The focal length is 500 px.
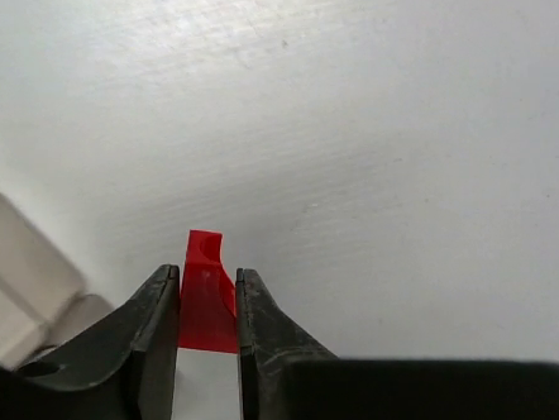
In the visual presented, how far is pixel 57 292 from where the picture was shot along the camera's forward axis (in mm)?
233

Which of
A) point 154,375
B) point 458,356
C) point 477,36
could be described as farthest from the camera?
point 458,356

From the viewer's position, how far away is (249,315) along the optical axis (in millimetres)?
101

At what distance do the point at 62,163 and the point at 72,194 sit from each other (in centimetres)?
1.7

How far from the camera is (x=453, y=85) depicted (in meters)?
0.260

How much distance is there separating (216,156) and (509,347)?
200 millimetres

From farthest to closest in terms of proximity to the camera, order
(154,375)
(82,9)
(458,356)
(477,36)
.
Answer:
(458,356) > (477,36) > (82,9) > (154,375)

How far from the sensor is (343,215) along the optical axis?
0.269 m

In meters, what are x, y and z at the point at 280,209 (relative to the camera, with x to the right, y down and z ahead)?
(0.000, 0.000, 0.265)

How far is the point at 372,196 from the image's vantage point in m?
0.269

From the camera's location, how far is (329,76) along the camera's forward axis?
0.253 metres

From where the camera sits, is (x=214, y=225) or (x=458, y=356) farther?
(x=458, y=356)

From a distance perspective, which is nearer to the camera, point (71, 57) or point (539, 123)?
point (71, 57)

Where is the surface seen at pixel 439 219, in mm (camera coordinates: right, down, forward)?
(85, 5, 275)

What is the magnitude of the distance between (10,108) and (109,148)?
2.11 inches

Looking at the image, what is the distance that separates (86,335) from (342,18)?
210 mm

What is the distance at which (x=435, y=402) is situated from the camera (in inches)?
1.32

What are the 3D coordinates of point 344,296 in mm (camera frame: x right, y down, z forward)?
(36, 48, 280)

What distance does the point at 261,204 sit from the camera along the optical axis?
26.4 centimetres

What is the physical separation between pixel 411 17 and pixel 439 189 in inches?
3.45

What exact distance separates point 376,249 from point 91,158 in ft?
0.521

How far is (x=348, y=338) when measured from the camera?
286mm

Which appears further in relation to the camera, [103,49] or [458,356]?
[458,356]
